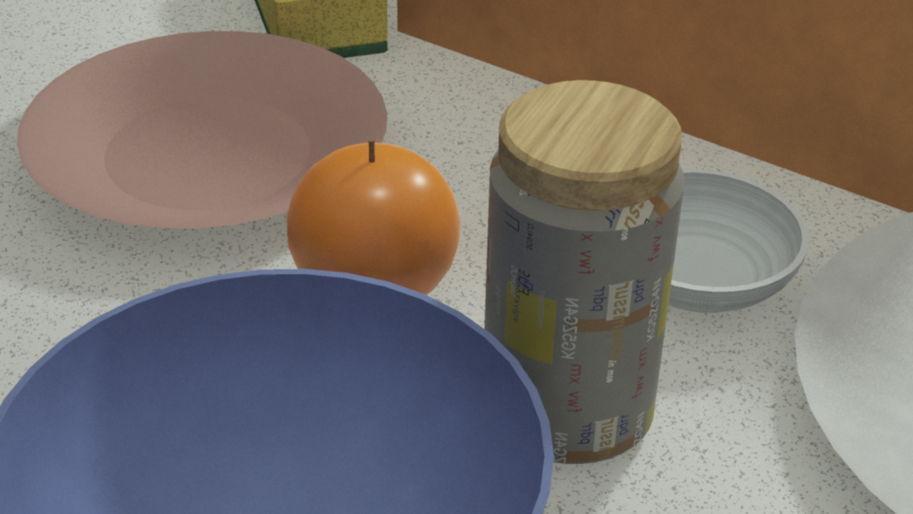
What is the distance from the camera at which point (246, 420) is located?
55.4 cm

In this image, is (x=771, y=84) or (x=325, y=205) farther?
(x=771, y=84)

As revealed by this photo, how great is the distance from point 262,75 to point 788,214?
280 millimetres

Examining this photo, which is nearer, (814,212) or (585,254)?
(585,254)

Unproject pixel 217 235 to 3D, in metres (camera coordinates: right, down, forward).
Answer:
(-0.108, -0.009, 0.674)

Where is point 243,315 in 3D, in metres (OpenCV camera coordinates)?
(-0.078, 0.021, 0.550)

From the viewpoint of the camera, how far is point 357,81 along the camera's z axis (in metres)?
0.743

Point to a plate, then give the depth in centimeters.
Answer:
(195,127), 73.7 centimeters

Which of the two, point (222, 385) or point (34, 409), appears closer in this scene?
point (34, 409)

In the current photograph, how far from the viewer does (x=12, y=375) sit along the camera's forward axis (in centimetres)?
59.8

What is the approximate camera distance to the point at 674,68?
0.731 metres

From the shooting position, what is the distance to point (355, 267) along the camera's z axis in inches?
23.35

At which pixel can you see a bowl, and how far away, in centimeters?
(733, 243), 66.7 centimeters

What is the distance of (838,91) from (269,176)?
26.7 cm

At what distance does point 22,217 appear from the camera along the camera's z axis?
26.88 inches

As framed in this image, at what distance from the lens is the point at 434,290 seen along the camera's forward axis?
64.5 cm

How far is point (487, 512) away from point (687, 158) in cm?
27.9

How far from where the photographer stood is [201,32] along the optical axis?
777mm

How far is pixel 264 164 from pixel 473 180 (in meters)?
0.100
